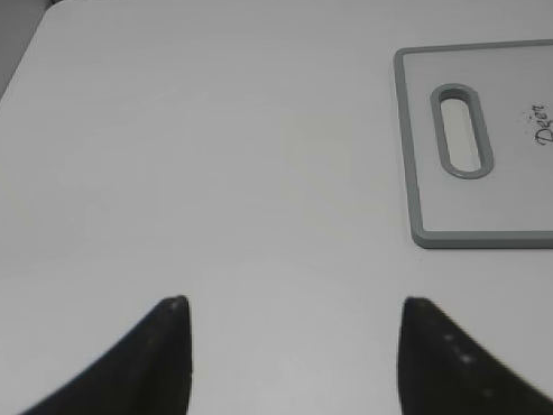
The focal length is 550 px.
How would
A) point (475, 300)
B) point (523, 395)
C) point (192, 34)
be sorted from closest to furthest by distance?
point (523, 395), point (475, 300), point (192, 34)

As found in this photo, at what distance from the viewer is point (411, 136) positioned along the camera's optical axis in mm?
455

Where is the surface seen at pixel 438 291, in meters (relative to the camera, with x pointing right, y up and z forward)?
(0.109, -0.056, 0.373)

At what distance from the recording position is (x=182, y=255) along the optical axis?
1.374 feet

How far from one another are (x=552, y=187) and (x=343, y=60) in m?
0.231

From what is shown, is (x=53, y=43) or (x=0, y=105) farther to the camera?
(x=53, y=43)

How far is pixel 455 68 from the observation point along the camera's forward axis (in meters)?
0.498

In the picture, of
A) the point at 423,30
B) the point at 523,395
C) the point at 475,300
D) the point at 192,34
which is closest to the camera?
the point at 523,395

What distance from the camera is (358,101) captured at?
49.8 cm

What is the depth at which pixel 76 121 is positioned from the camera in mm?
532

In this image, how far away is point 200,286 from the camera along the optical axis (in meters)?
0.399

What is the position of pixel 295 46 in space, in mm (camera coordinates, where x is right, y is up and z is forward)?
(20, 165, 560)

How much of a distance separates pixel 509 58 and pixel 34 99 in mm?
462

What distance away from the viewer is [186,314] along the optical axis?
0.367 ft

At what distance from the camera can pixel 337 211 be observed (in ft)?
1.393

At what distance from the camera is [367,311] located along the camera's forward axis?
0.370 m

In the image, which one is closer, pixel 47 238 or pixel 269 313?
pixel 269 313

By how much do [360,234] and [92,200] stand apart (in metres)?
0.226

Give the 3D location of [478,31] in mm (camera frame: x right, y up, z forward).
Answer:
(198, 172, 535)

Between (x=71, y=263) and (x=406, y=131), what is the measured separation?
0.949ft

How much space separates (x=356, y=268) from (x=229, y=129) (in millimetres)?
185

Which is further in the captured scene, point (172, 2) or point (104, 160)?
point (172, 2)

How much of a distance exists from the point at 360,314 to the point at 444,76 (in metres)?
0.246
